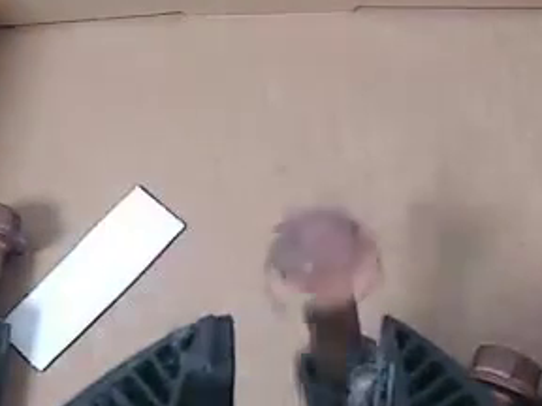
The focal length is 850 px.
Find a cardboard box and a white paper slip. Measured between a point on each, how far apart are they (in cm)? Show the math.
Cardboard box: pixel (439, 19), depth ≈ 24.2 cm
White paper slip: pixel (138, 230), depth ≈ 22.0 cm
Offset across the image ≈ 10.1 cm
Depth offset = 24.2 - 22.0 = 2.2 cm
Distance = √(offset across the image² + depth offset²) = √(10.1² + 2.2²) = 10.3 cm
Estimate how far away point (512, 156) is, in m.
0.222
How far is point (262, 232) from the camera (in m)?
0.219
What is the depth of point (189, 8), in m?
0.248
